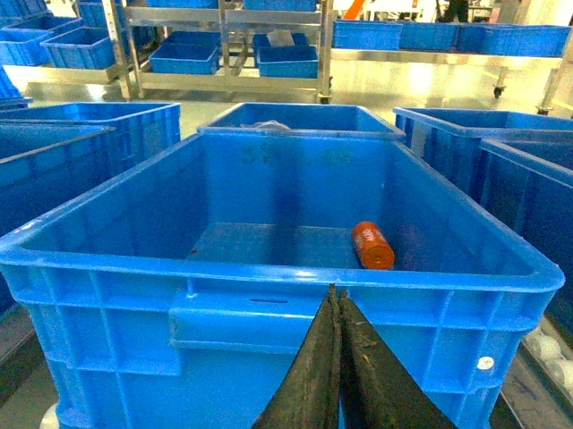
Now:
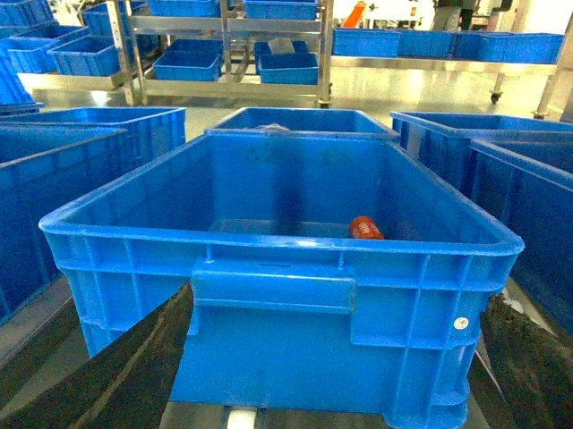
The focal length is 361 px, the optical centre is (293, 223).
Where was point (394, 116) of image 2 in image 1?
[397, 112]
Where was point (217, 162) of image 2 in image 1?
[210, 163]
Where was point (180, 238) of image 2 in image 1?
[155, 269]
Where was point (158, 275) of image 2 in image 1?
[132, 310]
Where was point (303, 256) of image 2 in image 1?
[301, 290]
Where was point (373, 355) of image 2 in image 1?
hidden
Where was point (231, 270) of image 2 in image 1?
[216, 307]
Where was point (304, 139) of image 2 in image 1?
[304, 139]
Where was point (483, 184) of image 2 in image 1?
[495, 186]
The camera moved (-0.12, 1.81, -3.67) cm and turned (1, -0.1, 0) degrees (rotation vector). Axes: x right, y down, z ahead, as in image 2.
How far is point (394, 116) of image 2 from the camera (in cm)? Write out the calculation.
Match in image 1: (397, 112)
Lens distortion: small
Corrected for the turn = (397, 112) rotated by (-1, 0.1, 0) degrees = (397, 119)
Shift in x = 397 - 394 = 3 px, too small to triangulate
Depth ≈ 99.6 cm
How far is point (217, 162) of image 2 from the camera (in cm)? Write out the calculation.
Match in image 1: (210, 163)
Lens distortion: small
Corrected for the turn = (210, 163) rotated by (-1, 0.1, 0) degrees = (211, 169)
Shift in y = 169 - 162 = 7 px, too small to triangulate
Depth ≈ 62.6 cm
